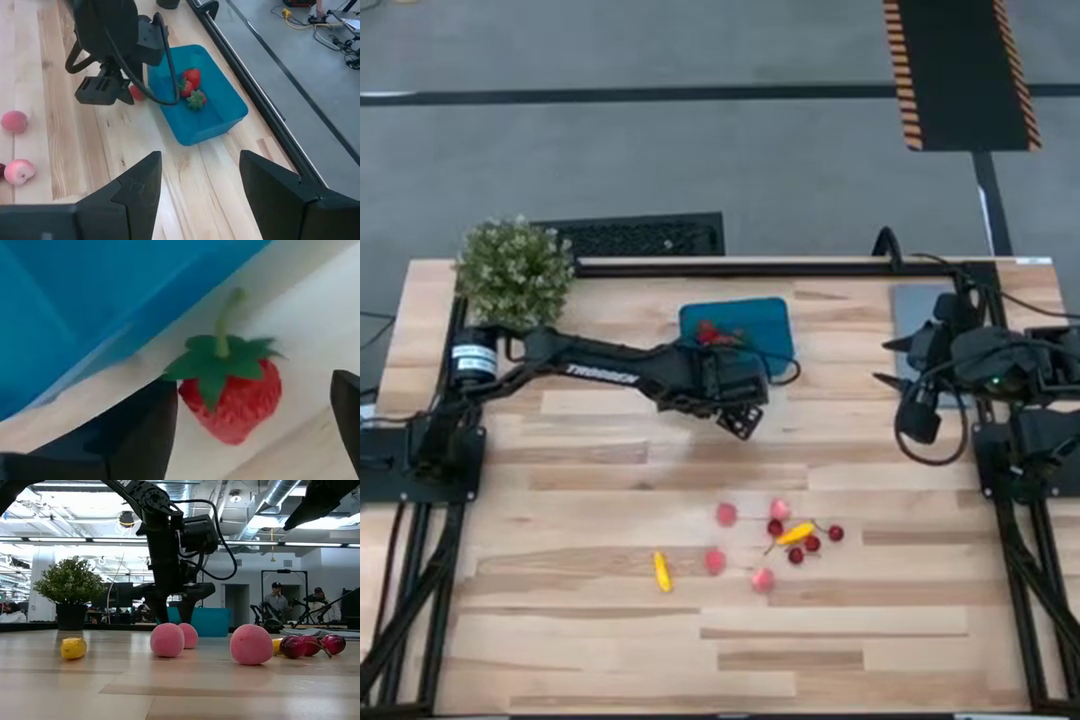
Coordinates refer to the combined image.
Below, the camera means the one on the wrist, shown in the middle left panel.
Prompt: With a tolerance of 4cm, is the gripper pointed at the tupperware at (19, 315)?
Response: No.

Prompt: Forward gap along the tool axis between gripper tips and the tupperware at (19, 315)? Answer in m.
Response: Looks like 0.010m.

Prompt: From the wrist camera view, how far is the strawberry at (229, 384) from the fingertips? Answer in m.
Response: It measures 0.008m.

